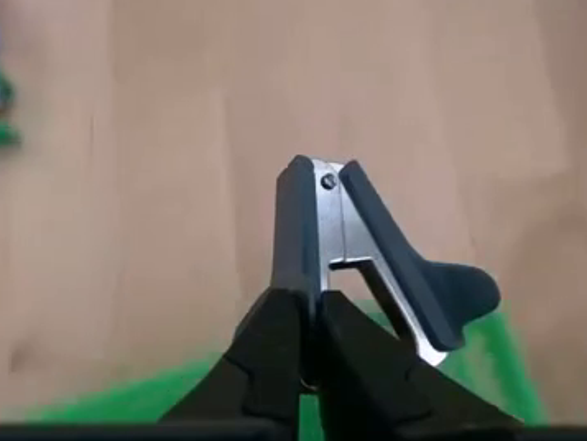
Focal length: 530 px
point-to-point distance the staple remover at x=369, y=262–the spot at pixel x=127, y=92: 5.9 inches
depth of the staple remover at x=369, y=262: 4.8 inches
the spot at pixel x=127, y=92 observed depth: 8.9 inches
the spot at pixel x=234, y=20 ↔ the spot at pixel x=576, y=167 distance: 6.1 inches
